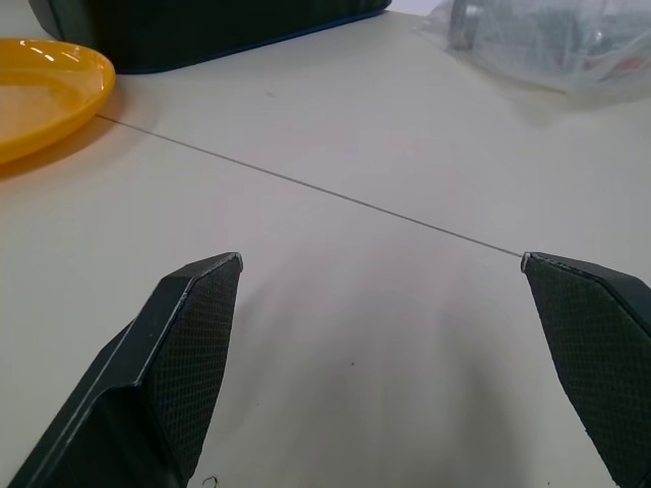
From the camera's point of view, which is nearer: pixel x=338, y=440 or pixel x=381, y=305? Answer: pixel x=338, y=440
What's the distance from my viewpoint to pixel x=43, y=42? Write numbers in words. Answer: thirty centimetres
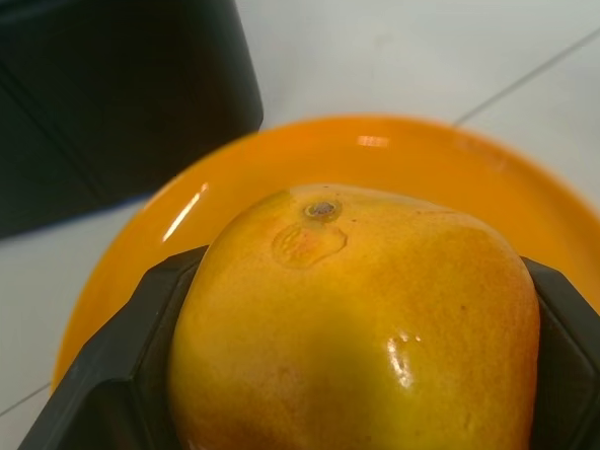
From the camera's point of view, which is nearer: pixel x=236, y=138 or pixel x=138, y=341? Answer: pixel x=138, y=341
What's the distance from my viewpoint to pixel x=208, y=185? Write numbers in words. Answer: twenty centimetres
